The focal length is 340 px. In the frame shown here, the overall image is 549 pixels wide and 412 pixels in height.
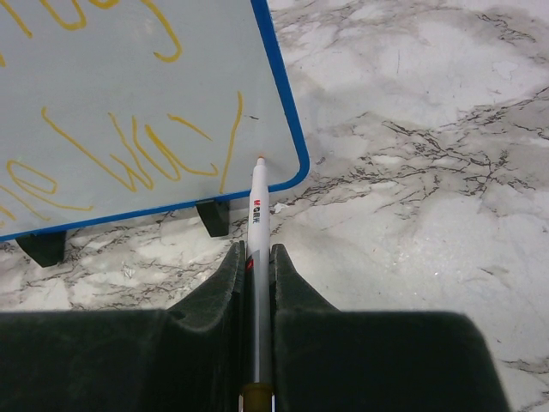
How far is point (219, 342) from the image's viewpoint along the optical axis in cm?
6.3

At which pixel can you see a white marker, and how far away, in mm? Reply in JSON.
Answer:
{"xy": [258, 206], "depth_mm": 158}

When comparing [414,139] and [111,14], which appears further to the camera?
[414,139]

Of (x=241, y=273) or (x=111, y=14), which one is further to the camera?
(x=111, y=14)

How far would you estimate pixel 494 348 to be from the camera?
0.184 metres

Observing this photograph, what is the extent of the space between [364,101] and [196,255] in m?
0.163

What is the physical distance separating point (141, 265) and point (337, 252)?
14.3 centimetres

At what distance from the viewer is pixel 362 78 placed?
9.63 inches

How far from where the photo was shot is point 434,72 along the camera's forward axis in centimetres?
23.3

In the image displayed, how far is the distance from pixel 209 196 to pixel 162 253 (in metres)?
0.063

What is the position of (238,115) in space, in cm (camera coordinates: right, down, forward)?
(-1.9, -4.7, 17.0)

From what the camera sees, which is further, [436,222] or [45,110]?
[436,222]

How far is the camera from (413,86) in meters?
0.234

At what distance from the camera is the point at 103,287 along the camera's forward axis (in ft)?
0.823

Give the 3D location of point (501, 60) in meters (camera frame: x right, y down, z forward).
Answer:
(0.151, -0.100, 0.224)

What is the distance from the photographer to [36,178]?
207mm

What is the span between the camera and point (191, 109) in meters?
0.167

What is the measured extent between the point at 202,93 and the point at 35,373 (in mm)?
148
